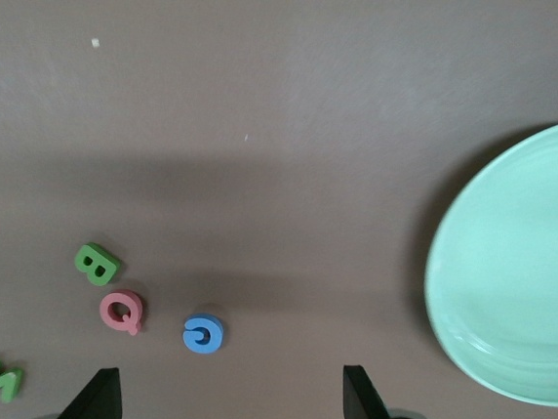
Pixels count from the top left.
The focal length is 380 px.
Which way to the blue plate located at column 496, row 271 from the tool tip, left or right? Right, that's it.
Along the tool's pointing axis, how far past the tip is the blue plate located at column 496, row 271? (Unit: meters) 0.107 m.
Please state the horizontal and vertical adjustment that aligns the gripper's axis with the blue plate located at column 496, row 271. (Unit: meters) Move 0.184 m right and 0.022 m up.
